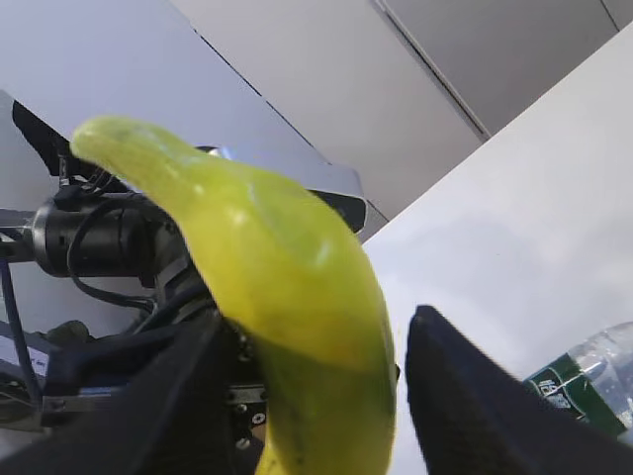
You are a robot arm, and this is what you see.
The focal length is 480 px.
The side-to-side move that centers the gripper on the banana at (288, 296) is 6 millimeters left.
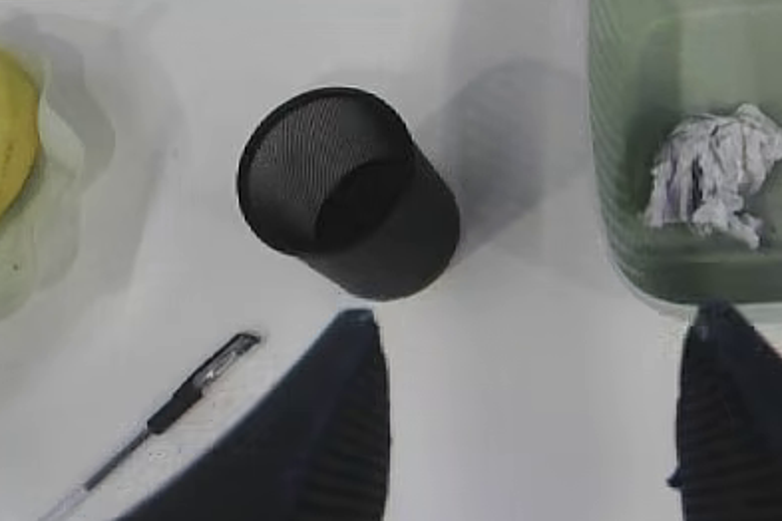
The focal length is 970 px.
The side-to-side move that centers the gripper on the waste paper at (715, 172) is 99 millimeters right.
